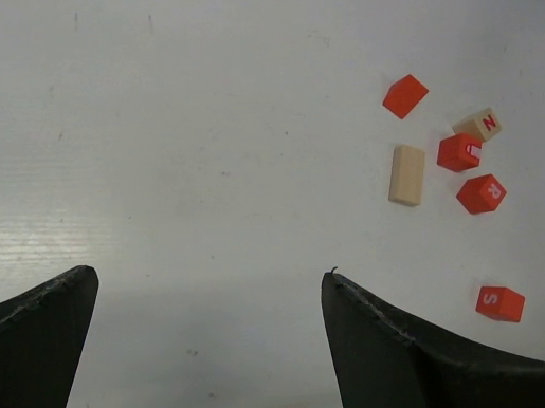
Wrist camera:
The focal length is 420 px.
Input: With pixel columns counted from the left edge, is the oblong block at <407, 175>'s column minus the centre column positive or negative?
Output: positive
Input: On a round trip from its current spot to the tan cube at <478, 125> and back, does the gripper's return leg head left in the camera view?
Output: yes
